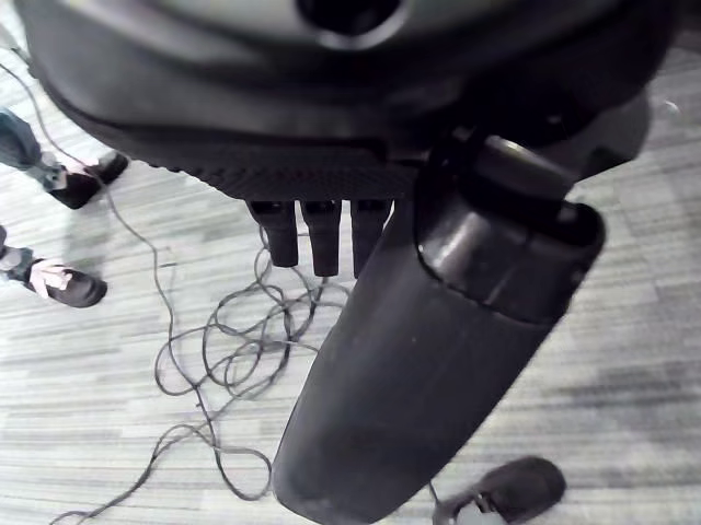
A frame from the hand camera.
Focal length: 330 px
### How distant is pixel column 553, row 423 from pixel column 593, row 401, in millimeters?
71 millimeters

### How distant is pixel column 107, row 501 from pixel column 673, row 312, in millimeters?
1086 millimeters

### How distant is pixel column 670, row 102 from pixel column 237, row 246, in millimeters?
1038 millimeters

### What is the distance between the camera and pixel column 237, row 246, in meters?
0.822 meters

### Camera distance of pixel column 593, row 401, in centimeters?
51.6 centimeters

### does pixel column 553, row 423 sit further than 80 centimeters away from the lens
no

